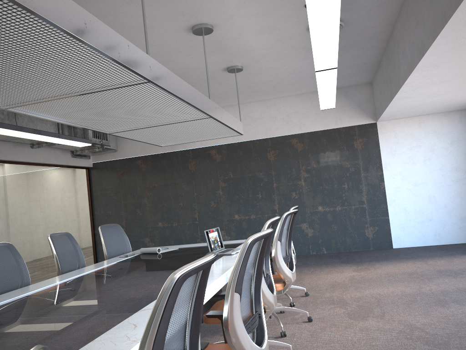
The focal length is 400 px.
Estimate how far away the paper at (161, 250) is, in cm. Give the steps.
Endpoints: (139, 251), (178, 249)
True size ≈ 51.2 cm
Apparent size = √((178 − 139)² + (251 − 249)²) = 39 px
Distance = focal length × true size ÷ apparent size = 400 × 51.2 ÷ 39 = 525.1 cm
